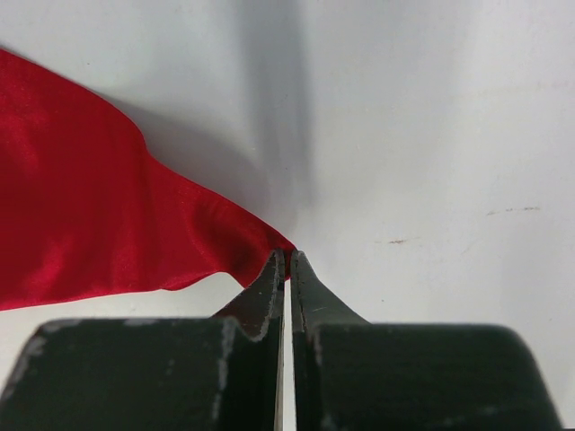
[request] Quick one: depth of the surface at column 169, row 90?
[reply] roughly 5.9 inches
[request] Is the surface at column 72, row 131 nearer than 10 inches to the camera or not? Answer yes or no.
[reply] yes
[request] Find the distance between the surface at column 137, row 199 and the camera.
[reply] roughly 6.4 inches
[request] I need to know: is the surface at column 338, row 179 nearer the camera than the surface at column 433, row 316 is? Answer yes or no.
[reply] yes
